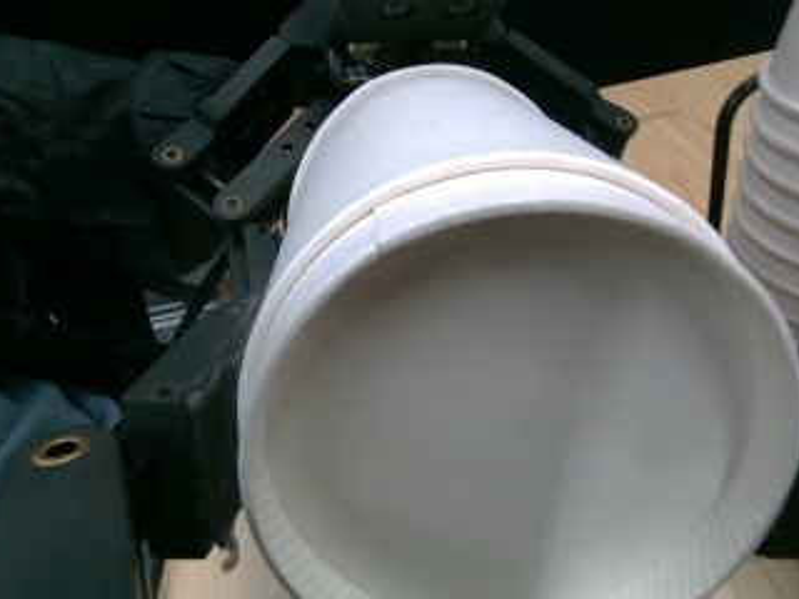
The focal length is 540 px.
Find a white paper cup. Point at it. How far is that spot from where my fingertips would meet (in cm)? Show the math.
Where the fingertips would meet: at (461, 330), depth ≈ 11.2 cm
White paper cup: at (513, 335), depth ≈ 6.2 cm
Forward = object depth - fingertip depth = 6.2 - 11.2 = -5.0 cm
Right of the fingertips ≈ 0.2 cm
Down from the fingertips ≈ -0.2 cm
Straight-line distance = √(forward² + right² + down²) = √((-5.0)² + 0.2² + (-0.2)²) = 5.0 cm
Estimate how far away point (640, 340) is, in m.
0.063
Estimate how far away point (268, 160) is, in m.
0.156
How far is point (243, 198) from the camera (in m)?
0.151
